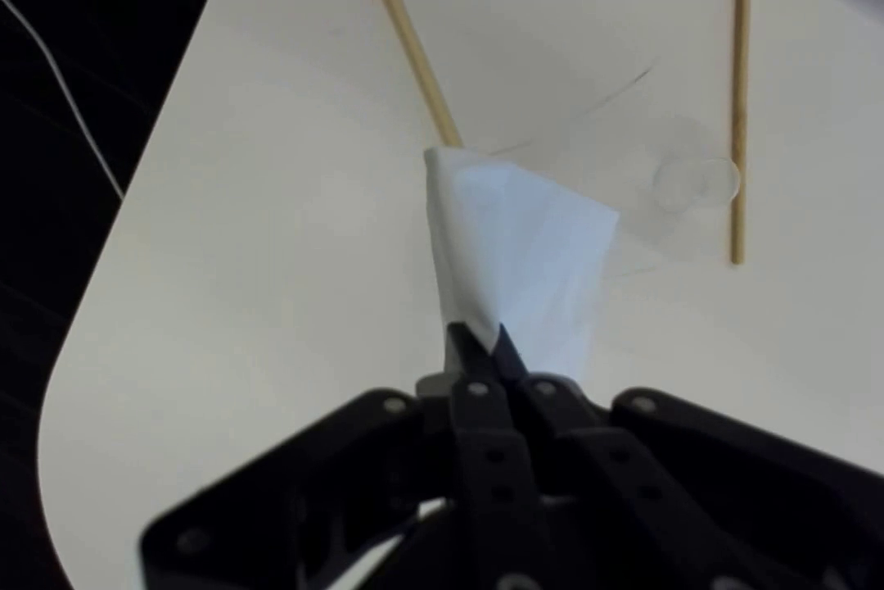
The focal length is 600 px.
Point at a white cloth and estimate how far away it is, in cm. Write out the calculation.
Location: (541, 255)
Edges: (432, 243), (598, 285)
Apparent span = √((598 - 432)² + (285 - 243)²) = 171 px
Physical span ≈ 5.1 cm
Distance from the camera = focal length · physical span / apparent span = 600 · 5.1 / 171 = 17.9 cm
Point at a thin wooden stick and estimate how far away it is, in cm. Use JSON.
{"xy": [420, 69], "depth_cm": 28.8}
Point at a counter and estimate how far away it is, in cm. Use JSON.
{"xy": [245, 286], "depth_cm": 30.8}
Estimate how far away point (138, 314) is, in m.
0.314
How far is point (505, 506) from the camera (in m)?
0.085
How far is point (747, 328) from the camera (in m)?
0.296
